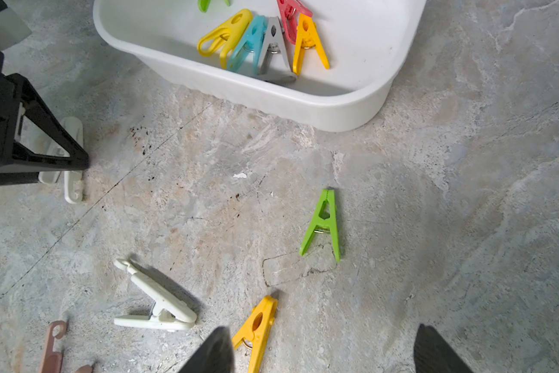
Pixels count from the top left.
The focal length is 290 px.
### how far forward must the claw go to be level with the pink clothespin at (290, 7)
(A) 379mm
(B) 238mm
(B)

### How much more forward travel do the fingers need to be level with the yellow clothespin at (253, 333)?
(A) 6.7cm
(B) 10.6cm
(A)

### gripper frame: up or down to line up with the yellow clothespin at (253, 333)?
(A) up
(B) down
(B)

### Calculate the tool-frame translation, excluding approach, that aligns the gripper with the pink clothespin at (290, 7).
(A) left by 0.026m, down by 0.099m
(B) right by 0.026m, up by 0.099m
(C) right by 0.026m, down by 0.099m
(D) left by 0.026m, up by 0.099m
(D)

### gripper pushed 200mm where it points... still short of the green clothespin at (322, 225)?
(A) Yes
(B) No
(B)

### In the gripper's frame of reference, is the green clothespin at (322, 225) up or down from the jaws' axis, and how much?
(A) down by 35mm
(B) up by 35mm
(A)

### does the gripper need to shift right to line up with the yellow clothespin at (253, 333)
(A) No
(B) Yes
(A)

